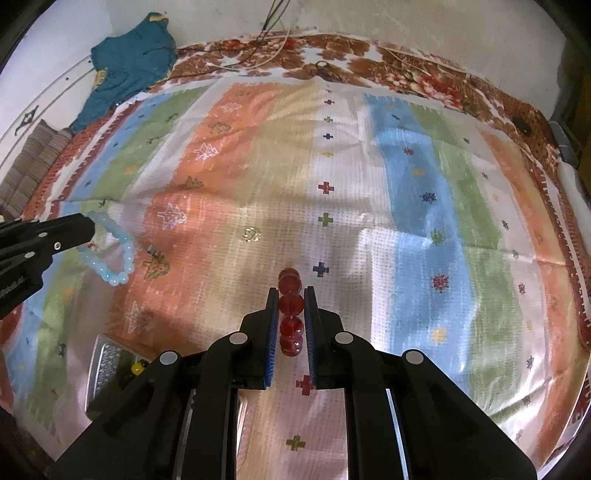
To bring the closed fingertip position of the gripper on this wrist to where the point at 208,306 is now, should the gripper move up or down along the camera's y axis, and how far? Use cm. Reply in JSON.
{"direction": "down", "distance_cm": 3.0}

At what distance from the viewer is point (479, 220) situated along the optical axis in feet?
0.862

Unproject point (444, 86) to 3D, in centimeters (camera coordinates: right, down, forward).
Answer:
(47.2, -48.7, 46.9)

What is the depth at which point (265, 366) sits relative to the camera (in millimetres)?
69

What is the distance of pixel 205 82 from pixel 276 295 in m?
0.627

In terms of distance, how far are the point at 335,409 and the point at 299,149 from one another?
325 millimetres

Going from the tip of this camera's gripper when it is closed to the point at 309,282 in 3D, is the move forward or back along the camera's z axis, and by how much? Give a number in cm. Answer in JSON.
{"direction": "forward", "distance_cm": 9.5}

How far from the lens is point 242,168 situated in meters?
0.302

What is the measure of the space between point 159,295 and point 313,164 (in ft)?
0.841

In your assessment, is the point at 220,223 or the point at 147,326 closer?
the point at 147,326

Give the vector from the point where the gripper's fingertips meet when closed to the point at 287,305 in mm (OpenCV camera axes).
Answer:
(-5, -2, -8)

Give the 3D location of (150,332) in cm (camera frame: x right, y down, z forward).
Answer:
(-15.6, 9.8, 19.5)

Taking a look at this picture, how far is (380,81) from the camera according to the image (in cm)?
47.7

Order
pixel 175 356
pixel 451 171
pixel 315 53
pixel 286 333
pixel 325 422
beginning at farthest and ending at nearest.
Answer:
1. pixel 315 53
2. pixel 451 171
3. pixel 325 422
4. pixel 286 333
5. pixel 175 356

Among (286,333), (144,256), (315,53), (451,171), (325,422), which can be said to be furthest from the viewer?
(315,53)

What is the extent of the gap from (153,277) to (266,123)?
304 millimetres

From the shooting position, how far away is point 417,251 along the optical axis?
234 mm

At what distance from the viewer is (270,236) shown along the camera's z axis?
0.249 metres

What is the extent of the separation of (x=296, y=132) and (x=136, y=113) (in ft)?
1.530

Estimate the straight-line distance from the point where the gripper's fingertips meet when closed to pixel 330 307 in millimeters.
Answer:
90

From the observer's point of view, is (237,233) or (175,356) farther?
(237,233)

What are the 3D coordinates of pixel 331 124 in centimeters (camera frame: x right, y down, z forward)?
(6.3, -20.2, 35.2)

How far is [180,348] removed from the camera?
7.51 inches

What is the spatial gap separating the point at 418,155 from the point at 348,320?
29.6 cm

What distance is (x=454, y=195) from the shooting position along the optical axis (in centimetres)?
28.4

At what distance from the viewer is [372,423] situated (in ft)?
0.137

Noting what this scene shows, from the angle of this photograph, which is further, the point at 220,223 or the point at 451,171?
the point at 451,171
